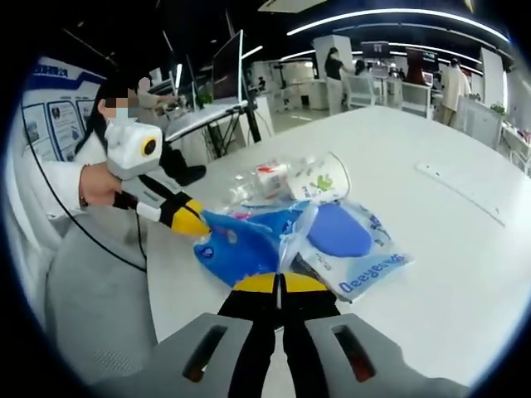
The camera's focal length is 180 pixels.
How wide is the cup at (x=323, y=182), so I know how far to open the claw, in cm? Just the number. 8
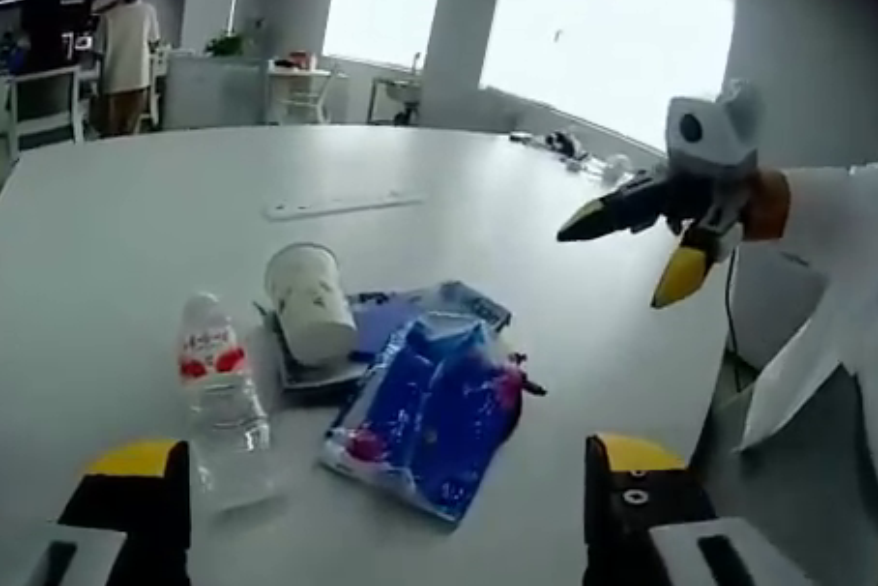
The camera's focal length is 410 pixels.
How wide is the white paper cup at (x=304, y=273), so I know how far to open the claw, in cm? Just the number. 5
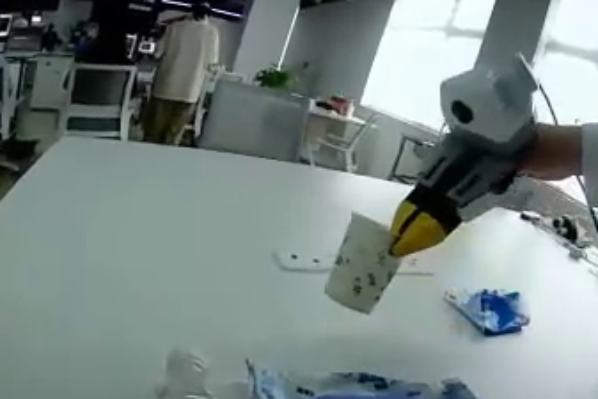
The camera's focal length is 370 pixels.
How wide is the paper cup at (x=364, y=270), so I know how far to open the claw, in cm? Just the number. 5
